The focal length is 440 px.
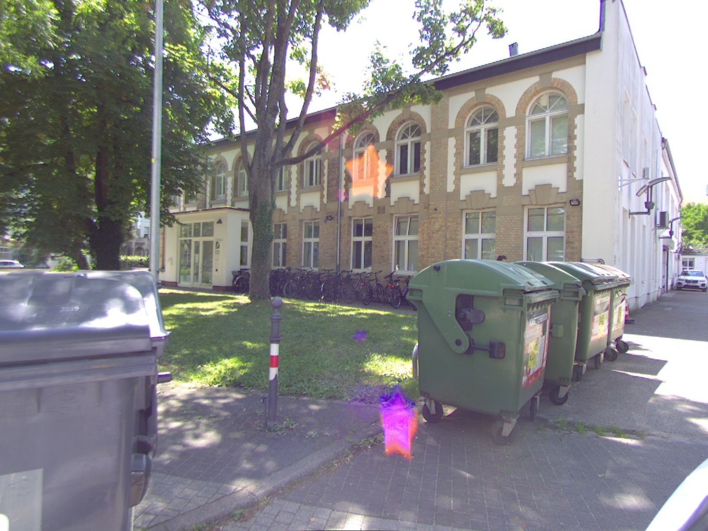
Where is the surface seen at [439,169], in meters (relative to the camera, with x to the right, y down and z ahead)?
(3.02, -3.25, 15.51)

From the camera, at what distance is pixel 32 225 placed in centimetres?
1269

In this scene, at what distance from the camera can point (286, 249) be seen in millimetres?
20485

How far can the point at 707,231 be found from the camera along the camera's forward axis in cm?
7653

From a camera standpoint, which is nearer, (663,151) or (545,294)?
(545,294)

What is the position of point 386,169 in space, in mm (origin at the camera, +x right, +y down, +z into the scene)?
(1286, -3600, 17071)

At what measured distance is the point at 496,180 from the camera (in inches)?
568

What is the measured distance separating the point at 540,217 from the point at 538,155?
6.20ft

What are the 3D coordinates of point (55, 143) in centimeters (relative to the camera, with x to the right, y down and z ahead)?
(-870, -341, 1263)

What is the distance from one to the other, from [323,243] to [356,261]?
2298mm

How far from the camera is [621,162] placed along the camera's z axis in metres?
12.6

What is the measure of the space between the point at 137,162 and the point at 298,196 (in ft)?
24.7

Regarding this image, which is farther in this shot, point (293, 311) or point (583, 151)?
point (583, 151)

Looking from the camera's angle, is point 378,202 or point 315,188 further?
point 315,188

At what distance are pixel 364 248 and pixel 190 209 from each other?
12945 millimetres

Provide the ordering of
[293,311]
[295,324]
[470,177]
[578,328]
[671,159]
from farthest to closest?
[671,159] → [470,177] → [293,311] → [295,324] → [578,328]

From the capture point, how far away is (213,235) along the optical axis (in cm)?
2075

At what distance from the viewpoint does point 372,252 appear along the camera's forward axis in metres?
17.4

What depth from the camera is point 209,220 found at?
69.5 feet

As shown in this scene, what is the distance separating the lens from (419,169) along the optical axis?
16388 millimetres

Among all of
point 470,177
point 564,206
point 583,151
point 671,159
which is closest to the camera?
point 583,151

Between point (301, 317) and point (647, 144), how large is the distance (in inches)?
693

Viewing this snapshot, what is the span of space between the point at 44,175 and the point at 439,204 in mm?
13731
